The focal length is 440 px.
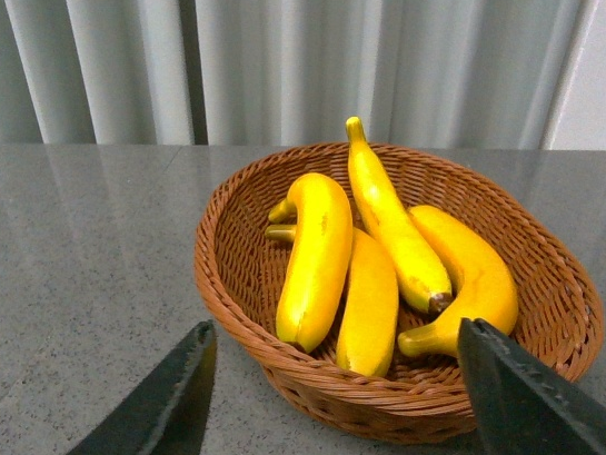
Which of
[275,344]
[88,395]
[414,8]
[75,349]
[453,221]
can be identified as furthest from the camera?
[414,8]

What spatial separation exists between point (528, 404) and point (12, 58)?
2.537 ft

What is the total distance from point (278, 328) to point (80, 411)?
0.128 meters

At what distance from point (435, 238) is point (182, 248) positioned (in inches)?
8.82

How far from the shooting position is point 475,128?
2.263ft

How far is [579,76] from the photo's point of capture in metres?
0.628

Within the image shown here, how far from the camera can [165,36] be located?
1.971 feet

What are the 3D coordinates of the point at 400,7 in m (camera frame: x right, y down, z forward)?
(0.132, -0.297, 0.601)

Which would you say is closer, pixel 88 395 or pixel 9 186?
pixel 88 395

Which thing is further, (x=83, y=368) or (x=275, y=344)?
(x=83, y=368)

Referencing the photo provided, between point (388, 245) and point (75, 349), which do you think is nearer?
point (75, 349)

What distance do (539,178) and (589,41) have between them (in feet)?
0.662

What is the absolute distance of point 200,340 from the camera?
0.088m

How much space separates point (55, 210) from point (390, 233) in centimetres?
36.1

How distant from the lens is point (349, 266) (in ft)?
1.020

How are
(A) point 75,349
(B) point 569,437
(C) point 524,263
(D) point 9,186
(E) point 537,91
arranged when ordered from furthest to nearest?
(E) point 537,91
(D) point 9,186
(C) point 524,263
(A) point 75,349
(B) point 569,437

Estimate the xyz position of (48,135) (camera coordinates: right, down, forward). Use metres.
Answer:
(-0.387, -0.140, 0.655)

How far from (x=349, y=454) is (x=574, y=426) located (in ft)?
0.661

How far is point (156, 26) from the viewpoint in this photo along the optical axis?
59.9 centimetres

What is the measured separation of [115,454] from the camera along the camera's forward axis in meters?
0.059

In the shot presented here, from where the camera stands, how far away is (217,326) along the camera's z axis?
0.319 meters

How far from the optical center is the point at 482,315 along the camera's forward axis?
0.885 feet

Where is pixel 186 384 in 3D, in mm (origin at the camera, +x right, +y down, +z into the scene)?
(-20, 27, 75)
